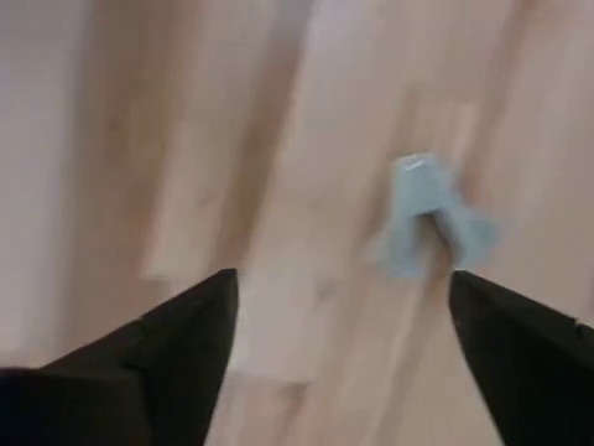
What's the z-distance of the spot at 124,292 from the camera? 7.0 inches
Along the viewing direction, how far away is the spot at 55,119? 6.4 inches
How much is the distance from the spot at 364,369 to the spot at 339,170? 4.0 inches
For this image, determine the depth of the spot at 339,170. 7.2 inches
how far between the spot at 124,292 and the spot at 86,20 4.4 inches
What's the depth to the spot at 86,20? 6.2 inches
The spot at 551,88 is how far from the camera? 7.6 inches
